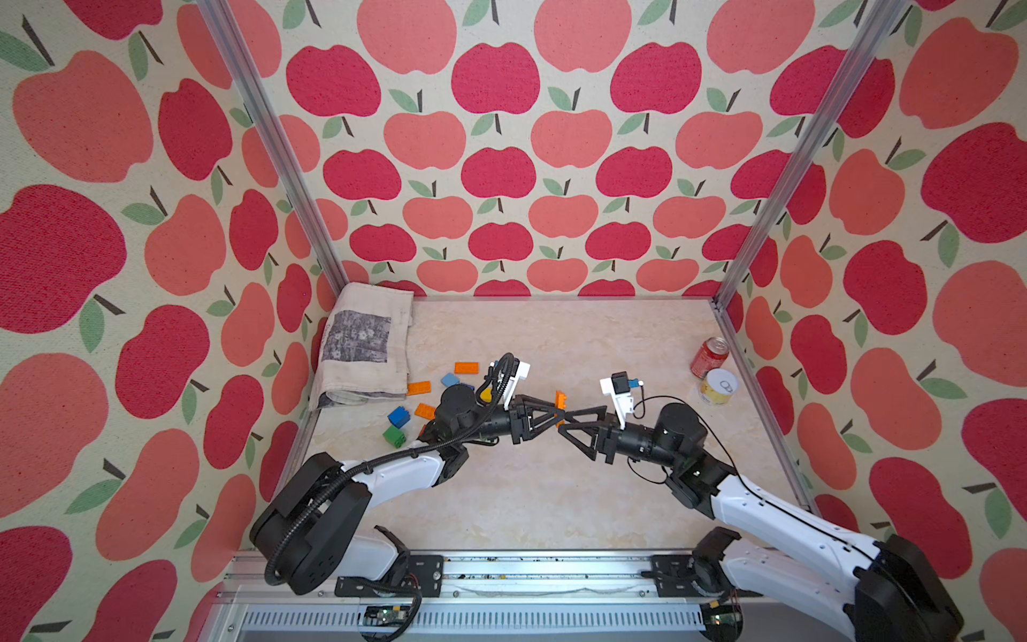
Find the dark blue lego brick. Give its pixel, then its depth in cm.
(398, 417), 95.2 cm
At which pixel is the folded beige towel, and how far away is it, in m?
(362, 357), 1.019 m
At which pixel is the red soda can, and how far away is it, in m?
(711, 355), 0.968 m
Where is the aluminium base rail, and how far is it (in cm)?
(484, 596), 72.9 cm
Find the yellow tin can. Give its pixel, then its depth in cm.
(718, 385), 96.1 cm
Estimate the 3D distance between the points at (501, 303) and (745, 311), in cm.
72.5
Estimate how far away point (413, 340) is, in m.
1.145
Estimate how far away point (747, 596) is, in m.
0.724
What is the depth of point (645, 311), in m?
1.215
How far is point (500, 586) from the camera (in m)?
0.749
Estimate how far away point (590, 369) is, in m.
1.075
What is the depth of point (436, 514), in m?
0.830
